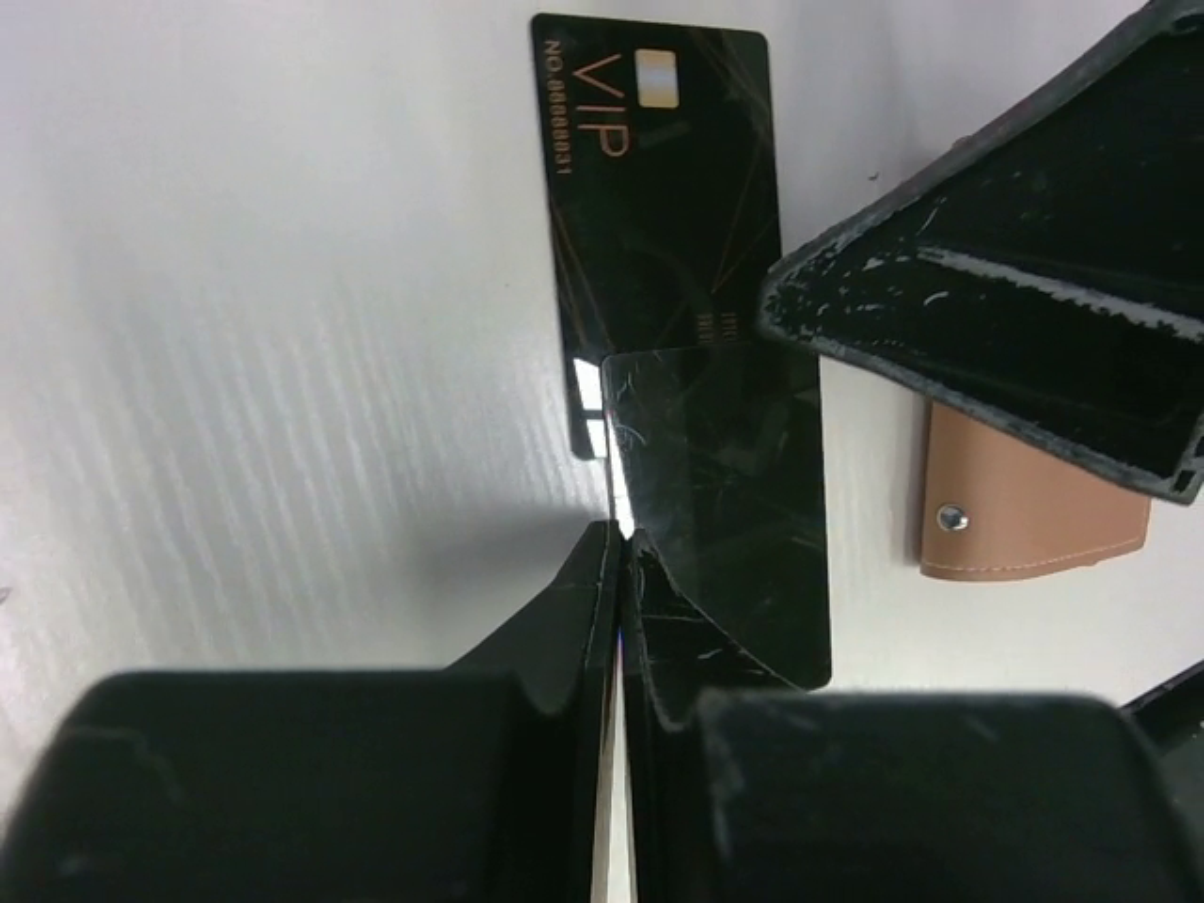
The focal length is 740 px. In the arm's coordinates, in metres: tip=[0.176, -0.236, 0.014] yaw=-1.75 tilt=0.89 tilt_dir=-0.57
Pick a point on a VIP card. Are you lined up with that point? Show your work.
VIP card: at (649, 207)
Where the gripper would land, going straight down: (609, 544)
Offset right in the picture ≈ 0.009 m
Offset up in the picture ≈ 0.068 m
Picture right, in the arm's axes = (cos(yaw), sin(yaw)) = (cos(-1.75), sin(-1.75)) = (-0.178, -0.984)
Picture up, in the arm's axes = (-sin(yaw), cos(yaw)) = (0.984, -0.178)
Move = offset right · picture right + offset up · picture up = 0.009 · (-0.178, -0.984) + 0.068 · (0.984, -0.178) = (0.065, -0.021) m
Goal = tip + move = (0.176, -0.236) + (0.065, -0.021) = (0.241, -0.257) m
Distance to move = √(0.065² + (-0.021)²) = 0.068 m
Lined up (within 0.02 m)? 0.068 ≥ 0.02, so no
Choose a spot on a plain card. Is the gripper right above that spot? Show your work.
Plain card: at (723, 510)
Where the gripper would land, going straight down: (609, 544)
Offset right in the picture ≈ 0.028 m
Offset up in the picture ≈ 0.005 m
Picture right, in the arm's axes = (cos(yaw), sin(yaw)) = (cos(-1.75), sin(-1.75)) = (-0.178, -0.984)
Picture up, in the arm's axes = (-sin(yaw), cos(yaw)) = (0.984, -0.178)
Move = offset right · picture right + offset up · picture up = 0.028 · (-0.178, -0.984) + 0.005 · (0.984, -0.178) = (0.000, -0.028) m
Goal = tip + move = (0.176, -0.236) + (0.000, -0.028) = (0.176, -0.264) m
Distance to move = √(0.000² + (-0.028)²) = 0.028 m
Lined up (within 0.02 m)? 0.028 ≥ 0.02, so no
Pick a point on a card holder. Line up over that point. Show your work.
Card holder: at (1031, 512)
Where the gripper would land, going straight down: (609, 544)
Offset right in the picture ≈ 0.105 m
Offset up in the picture ≈ 0.001 m
Picture right, in the arm's axes = (cos(yaw), sin(yaw)) = (cos(-1.75), sin(-1.75)) = (-0.178, -0.984)
Picture up, in the arm's axes = (-sin(yaw), cos(yaw)) = (0.984, -0.178)
Move = offset right · picture right + offset up · picture up = 0.105 · (-0.178, -0.984) + 0.001 · (0.984, -0.178) = (-0.018, -0.103) m
Goal = tip + move = (0.176, -0.236) + (-0.018, -0.103) = (0.158, -0.339) m
Distance to move = √((-0.018)² + (-0.103)²) = 0.105 m
Lined up to begin with (within 0.02 m)? 0.105 ≥ 0.02, so no
